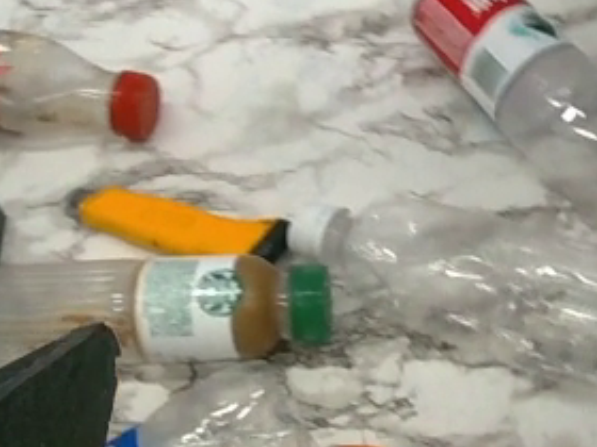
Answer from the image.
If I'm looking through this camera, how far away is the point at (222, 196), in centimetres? The camera is 50.5 centimetres from the point at (222, 196).
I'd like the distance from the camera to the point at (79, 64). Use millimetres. 528 millimetres from the camera.
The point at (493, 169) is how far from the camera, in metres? It's roughly 0.487 metres from the lens.
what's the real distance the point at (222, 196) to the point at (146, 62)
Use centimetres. About 13.2 centimetres apart.
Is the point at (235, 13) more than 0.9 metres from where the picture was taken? no
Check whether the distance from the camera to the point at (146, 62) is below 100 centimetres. yes
